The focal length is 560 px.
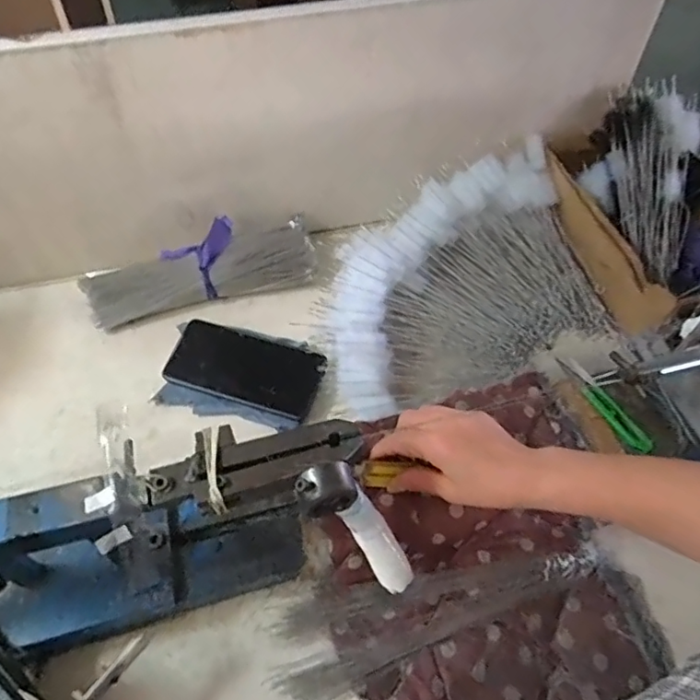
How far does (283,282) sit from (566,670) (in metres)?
0.466

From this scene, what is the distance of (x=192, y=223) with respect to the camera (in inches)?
26.01

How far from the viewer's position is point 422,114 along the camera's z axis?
2.044 ft

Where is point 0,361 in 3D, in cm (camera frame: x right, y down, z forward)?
(-38.0, 1.2, 60.7)

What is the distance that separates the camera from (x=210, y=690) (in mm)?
439

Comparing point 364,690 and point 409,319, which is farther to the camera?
point 409,319

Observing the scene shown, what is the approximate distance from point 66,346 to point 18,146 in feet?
0.690

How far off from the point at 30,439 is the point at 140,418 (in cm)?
10.8

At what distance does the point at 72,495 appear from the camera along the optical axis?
35.8 centimetres

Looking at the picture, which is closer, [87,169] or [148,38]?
[148,38]

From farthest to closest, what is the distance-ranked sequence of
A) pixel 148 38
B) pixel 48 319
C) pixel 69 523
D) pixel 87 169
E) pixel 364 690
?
pixel 48 319 > pixel 87 169 > pixel 148 38 > pixel 364 690 > pixel 69 523

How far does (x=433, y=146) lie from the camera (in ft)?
2.149

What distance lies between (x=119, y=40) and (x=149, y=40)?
0.086ft

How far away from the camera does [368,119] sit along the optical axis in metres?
0.611

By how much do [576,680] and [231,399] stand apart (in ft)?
1.273

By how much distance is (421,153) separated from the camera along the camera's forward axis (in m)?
0.656

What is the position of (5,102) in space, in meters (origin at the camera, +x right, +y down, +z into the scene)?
(-0.317, -0.228, 0.511)

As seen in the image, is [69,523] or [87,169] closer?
[69,523]

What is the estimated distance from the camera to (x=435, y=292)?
24.19 inches

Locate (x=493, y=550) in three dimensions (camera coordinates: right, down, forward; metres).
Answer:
(0.125, 0.174, 0.487)

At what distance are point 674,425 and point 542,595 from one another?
8.11 inches

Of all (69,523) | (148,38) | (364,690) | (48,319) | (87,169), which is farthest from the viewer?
(48,319)

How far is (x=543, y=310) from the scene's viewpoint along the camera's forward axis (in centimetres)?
64.5
